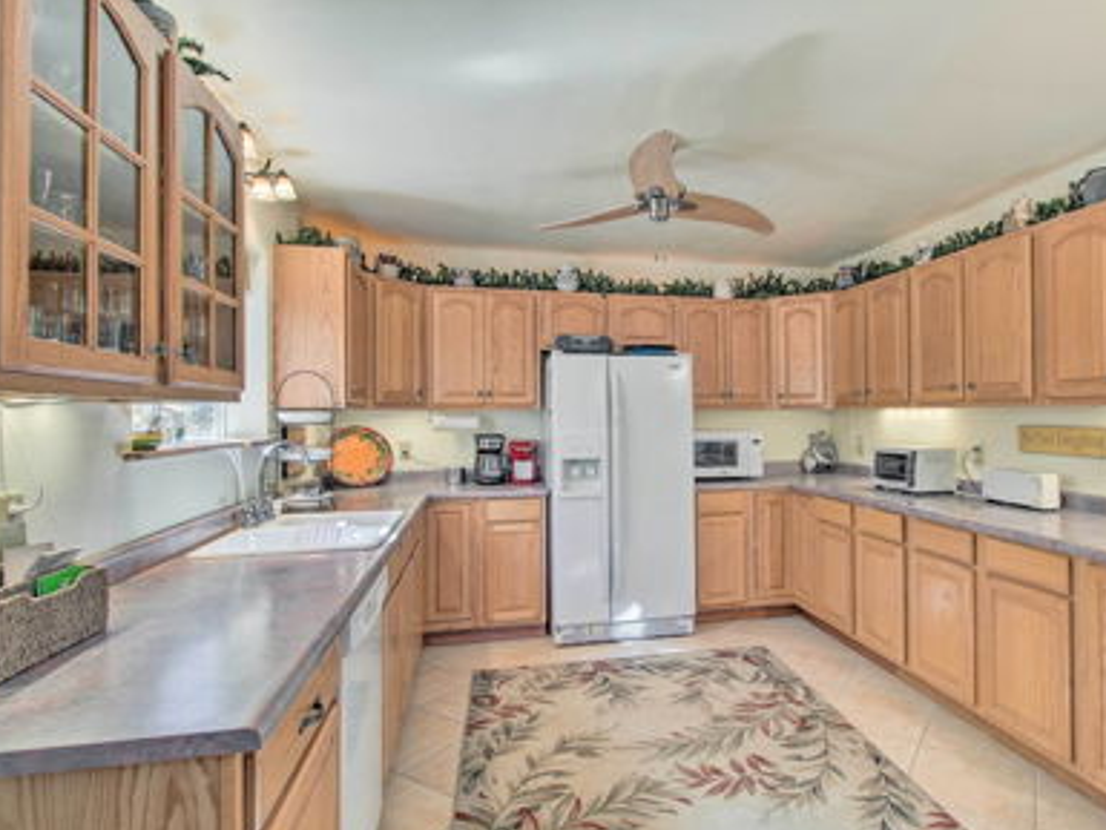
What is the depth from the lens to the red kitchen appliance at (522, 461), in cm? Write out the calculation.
Edges: (524, 439), (524, 484)
Actual size parallel to the image plane ~ 28.6 cm
Size in the image = 484 - 439 = 45 px
Focal length ~ 610 px
Distance from the camera = focal length * actual size / size in the image = 610 * 28.6 / 45 = 387.7 cm
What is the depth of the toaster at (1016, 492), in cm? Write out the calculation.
Edges: (980, 484), (1062, 494)
Actual size parallel to the image plane ~ 36.8 cm
Size in the image = sqrt((1062 - 980)**2 + (494 - 484)**2) = 83 px
Distance from the camera = focal length * actual size / size in the image = 610 * 36.8 / 83 = 270.5 cm
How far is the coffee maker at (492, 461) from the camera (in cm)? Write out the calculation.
Edges: (490, 432), (490, 485)
Actual size parallel to the image plane ~ 32.9 cm
Size in the image = 485 - 432 = 53 px
Distance from the camera = focal length * actual size / size in the image = 610 * 32.9 / 53 = 378.7 cm
